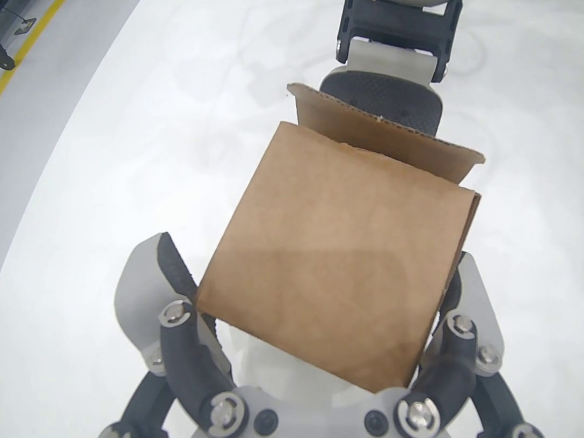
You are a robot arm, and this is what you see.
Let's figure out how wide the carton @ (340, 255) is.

0.083 meters.

